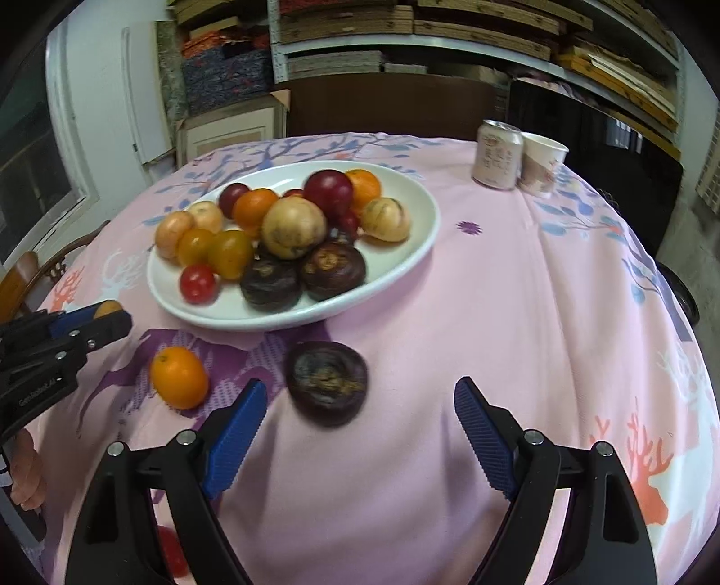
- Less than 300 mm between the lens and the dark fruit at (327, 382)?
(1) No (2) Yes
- 2
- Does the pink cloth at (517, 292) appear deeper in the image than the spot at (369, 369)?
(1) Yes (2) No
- 1
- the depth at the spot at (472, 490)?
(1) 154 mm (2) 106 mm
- 2
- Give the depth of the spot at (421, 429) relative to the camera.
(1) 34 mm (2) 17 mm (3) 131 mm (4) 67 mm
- 3
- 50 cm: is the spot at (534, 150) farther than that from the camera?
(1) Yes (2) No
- 2
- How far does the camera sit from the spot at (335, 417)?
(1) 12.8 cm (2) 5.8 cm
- 1
